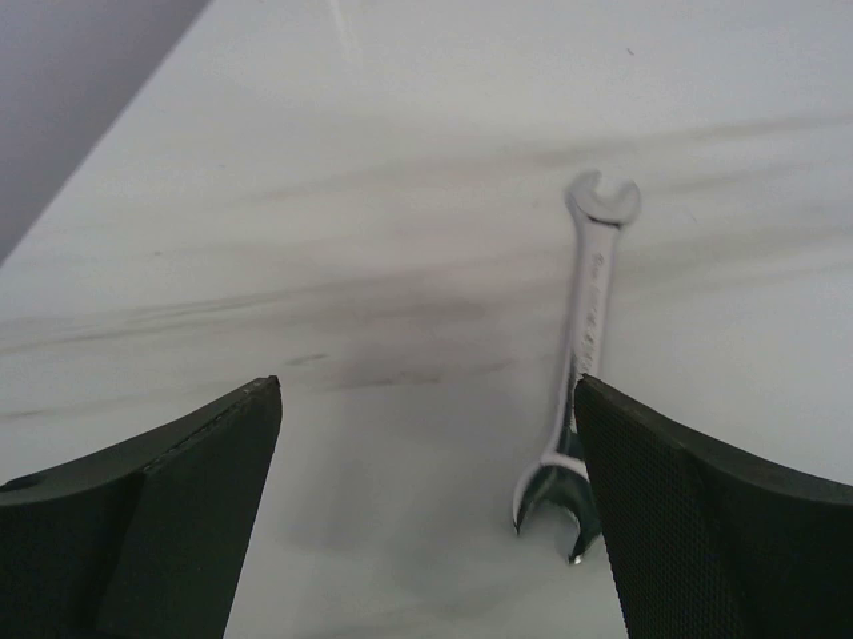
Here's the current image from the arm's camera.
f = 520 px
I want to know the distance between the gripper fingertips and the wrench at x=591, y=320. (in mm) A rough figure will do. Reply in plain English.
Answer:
Close to 91 mm.
